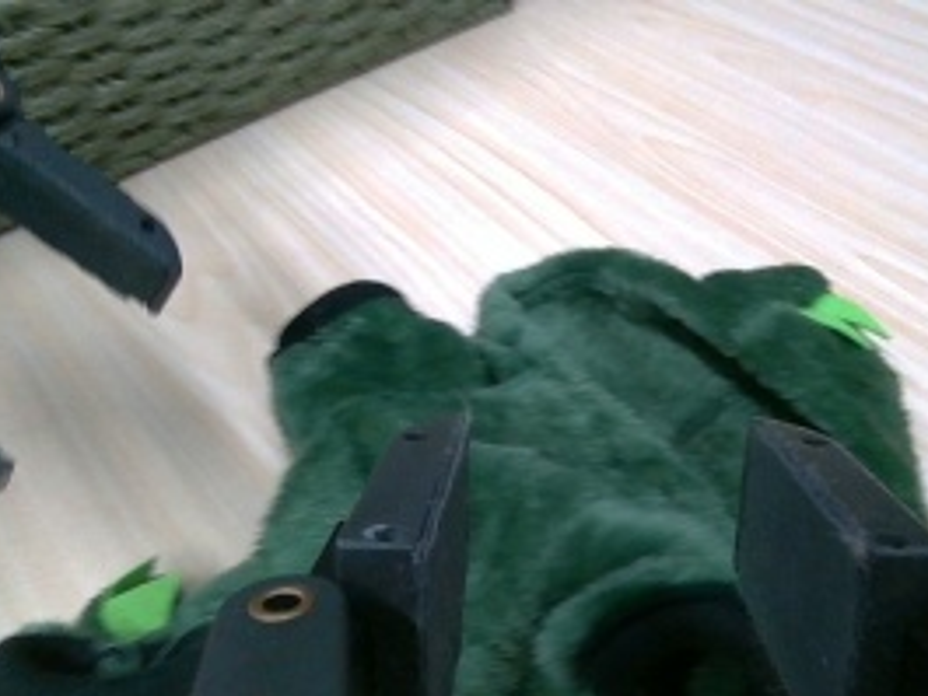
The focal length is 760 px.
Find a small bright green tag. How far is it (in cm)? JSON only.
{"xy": [138, 603], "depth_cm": 18.6}
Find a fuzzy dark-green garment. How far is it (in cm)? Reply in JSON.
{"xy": [621, 365], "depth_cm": 22.5}
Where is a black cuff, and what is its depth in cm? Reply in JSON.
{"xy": [677, 673], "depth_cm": 14.2}
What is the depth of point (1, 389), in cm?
25.4
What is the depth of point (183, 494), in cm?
22.5
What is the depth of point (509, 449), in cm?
17.2
